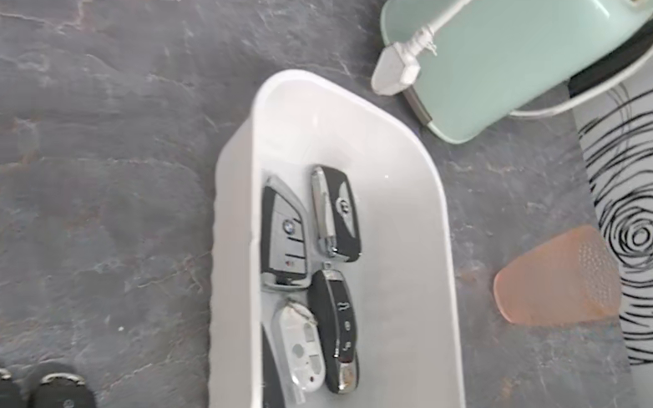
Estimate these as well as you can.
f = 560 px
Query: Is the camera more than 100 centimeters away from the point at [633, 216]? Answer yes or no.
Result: No.
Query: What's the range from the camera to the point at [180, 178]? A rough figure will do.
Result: About 35 centimeters.
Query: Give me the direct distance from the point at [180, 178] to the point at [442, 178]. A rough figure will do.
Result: About 28 centimeters.
